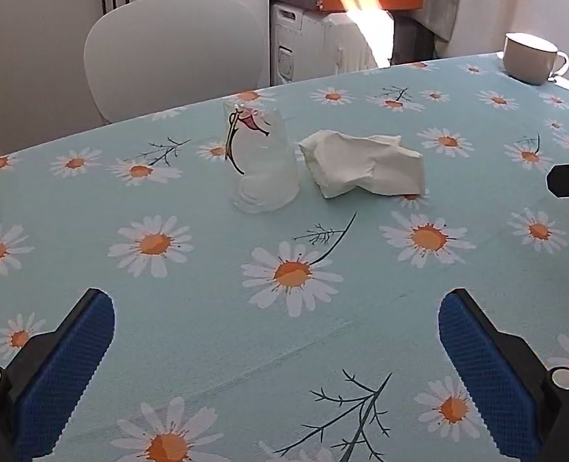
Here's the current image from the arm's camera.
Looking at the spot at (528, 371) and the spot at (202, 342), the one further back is the spot at (202, 342).
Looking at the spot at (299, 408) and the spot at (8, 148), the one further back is the spot at (8, 148).
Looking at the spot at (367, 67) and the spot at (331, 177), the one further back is the spot at (367, 67).
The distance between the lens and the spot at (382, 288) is 25.1 centimetres.
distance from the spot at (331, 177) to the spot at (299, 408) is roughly 16.4 centimetres
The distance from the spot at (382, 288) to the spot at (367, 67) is 105.8 centimetres.
